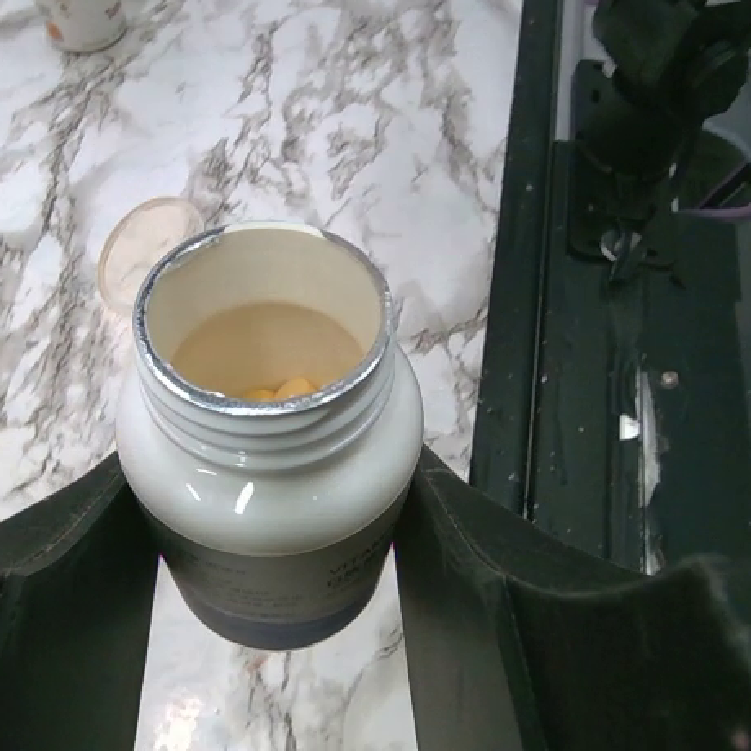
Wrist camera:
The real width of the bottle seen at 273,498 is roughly 4.9cm.
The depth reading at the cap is 42.2cm.
